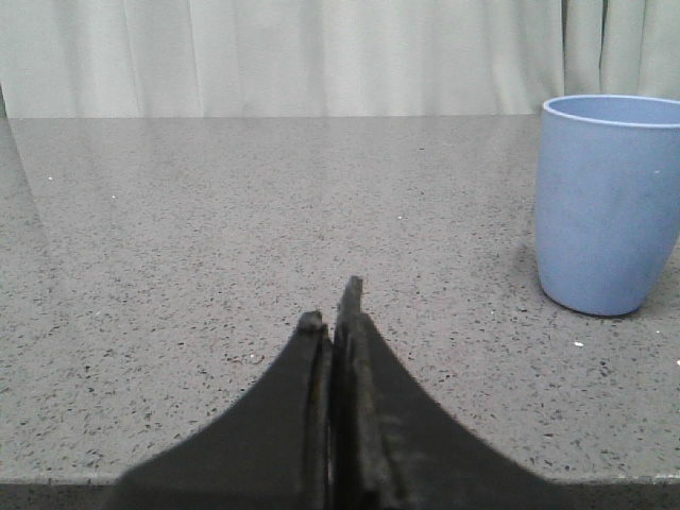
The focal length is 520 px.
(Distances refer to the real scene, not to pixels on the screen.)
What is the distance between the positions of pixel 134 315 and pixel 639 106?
0.980 ft

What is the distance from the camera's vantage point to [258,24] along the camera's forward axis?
0.711m

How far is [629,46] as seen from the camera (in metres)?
0.728

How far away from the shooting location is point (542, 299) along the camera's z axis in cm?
29.8

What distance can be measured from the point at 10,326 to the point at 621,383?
0.305 m

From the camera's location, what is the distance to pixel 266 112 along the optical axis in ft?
2.518

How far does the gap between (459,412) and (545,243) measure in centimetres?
11.5

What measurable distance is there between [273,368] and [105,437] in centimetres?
15.3

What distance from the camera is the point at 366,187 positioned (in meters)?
0.480

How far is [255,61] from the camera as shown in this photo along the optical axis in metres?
0.734

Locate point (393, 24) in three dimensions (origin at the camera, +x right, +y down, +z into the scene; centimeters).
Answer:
(7.2, -28.4, 71.9)

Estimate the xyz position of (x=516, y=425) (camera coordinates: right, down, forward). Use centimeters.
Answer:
(7.0, 7.8, 21.0)

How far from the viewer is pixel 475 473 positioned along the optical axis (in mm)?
62

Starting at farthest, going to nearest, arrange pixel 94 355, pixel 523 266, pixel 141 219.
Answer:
1. pixel 141 219
2. pixel 523 266
3. pixel 94 355

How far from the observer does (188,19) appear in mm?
711

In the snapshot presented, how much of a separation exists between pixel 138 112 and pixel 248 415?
2.551 feet

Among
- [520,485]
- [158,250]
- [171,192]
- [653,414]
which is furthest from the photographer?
[171,192]

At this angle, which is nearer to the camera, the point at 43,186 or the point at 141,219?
the point at 141,219

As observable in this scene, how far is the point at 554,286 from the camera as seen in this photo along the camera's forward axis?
0.291 metres

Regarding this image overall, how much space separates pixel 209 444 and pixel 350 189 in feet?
1.363

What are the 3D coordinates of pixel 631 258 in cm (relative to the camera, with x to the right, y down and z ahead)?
(14.3, 1.3, 25.8)

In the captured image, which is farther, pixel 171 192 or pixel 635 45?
pixel 635 45

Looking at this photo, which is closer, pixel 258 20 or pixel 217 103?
pixel 258 20
